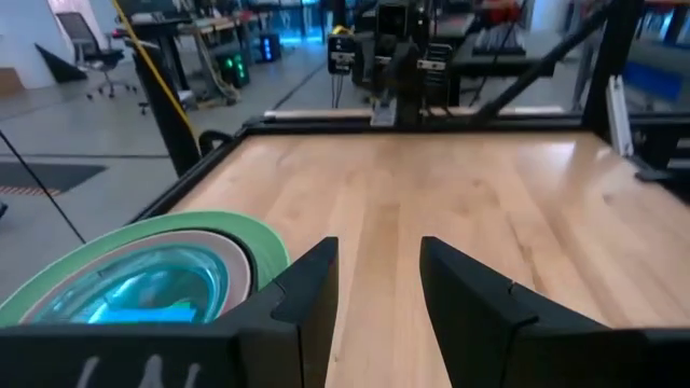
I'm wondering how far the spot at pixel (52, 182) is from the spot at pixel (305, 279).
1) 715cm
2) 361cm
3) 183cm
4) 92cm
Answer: 2
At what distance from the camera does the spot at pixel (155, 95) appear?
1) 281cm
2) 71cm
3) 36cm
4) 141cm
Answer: 4
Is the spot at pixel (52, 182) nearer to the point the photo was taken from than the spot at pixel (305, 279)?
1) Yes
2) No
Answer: 2
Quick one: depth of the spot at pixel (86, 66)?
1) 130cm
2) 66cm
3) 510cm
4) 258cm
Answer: 3
